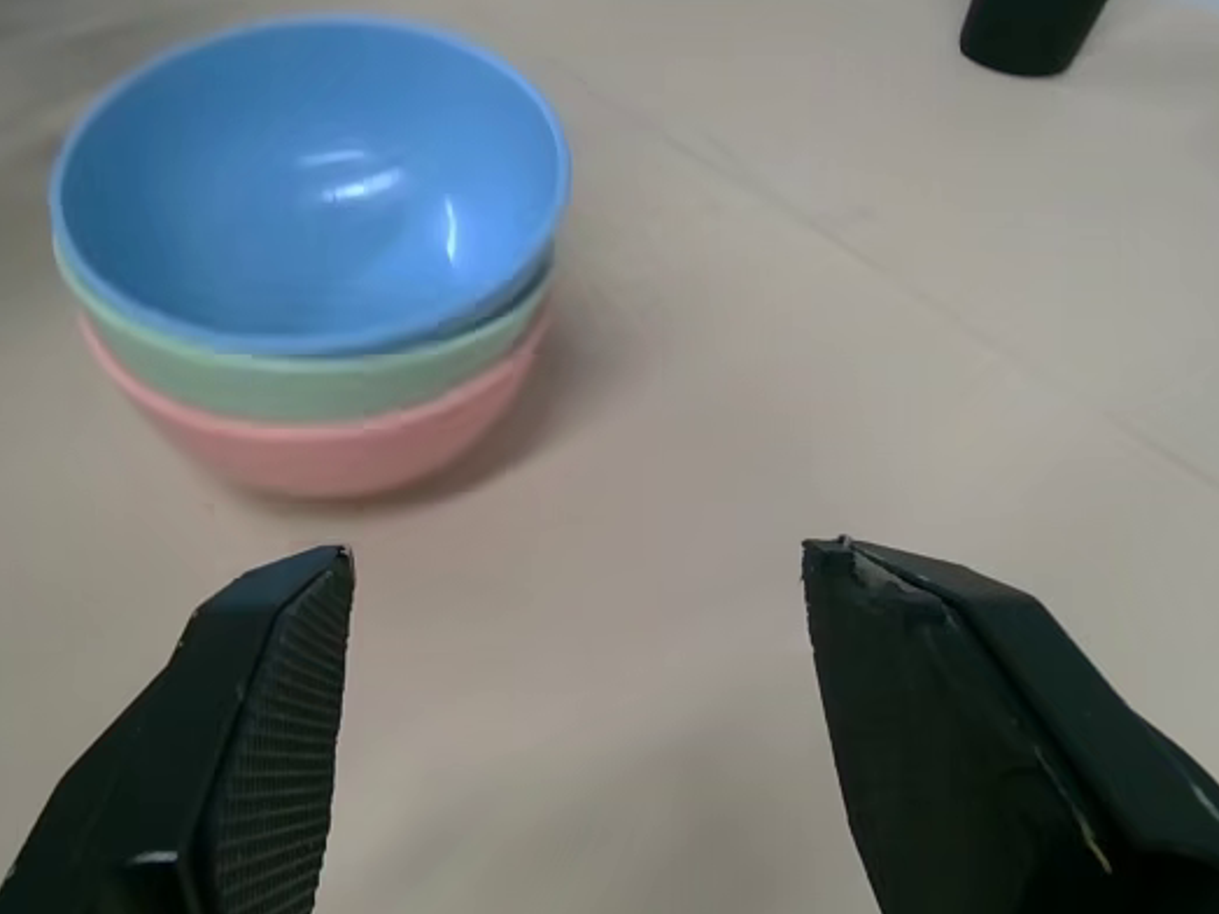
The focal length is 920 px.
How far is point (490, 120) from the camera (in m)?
0.275
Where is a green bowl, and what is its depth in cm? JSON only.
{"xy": [283, 390], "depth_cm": 21.1}
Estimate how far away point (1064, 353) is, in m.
0.335
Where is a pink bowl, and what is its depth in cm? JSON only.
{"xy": [397, 448], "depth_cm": 23.2}
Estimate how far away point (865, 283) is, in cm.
35.6
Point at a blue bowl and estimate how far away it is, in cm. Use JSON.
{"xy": [322, 185], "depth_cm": 29.8}
